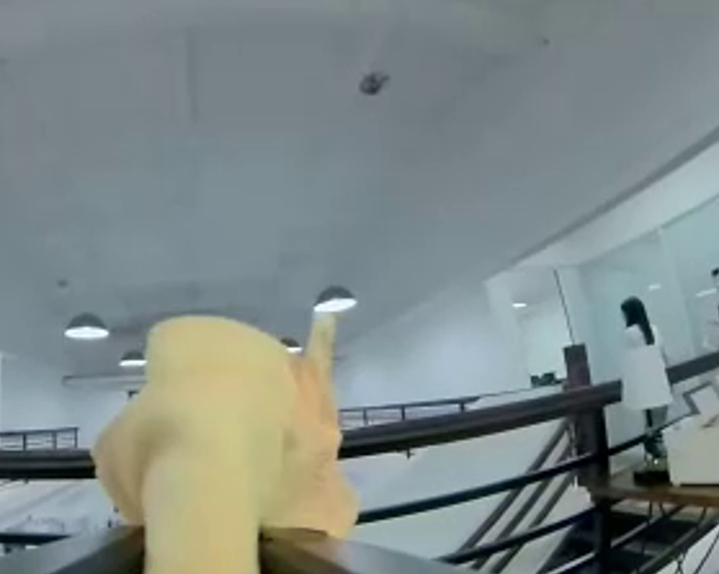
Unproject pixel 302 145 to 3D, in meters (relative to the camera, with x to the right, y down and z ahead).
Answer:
(-0.491, -1.385, 3.754)

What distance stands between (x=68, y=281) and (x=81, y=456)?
210.84 inches

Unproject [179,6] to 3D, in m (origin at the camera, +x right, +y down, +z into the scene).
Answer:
(-0.999, -1.888, 2.097)

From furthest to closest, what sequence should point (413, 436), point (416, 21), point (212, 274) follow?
point (212, 274) → point (416, 21) → point (413, 436)

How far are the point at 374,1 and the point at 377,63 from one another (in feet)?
1.862

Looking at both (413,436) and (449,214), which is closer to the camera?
(413,436)

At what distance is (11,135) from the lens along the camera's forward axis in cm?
233.0

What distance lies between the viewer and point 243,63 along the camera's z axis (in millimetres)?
2727

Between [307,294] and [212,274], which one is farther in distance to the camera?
[307,294]

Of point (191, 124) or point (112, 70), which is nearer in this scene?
point (112, 70)

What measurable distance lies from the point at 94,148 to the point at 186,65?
121.1cm

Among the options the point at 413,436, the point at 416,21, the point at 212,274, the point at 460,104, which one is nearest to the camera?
the point at 413,436

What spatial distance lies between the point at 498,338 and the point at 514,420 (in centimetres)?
371.0

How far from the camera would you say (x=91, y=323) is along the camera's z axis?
11.802ft

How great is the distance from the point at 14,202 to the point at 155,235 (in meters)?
1.769

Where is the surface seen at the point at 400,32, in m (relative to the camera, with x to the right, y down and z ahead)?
(0.420, -1.896, 2.843)

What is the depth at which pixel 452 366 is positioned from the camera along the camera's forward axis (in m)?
5.415

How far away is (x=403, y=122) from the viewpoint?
380.0 centimetres

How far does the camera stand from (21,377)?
4420 millimetres

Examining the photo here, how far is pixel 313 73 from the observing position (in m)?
3.012

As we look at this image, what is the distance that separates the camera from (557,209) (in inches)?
130.31

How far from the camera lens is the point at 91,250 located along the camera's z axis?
4.192m

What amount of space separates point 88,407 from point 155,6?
22.660ft
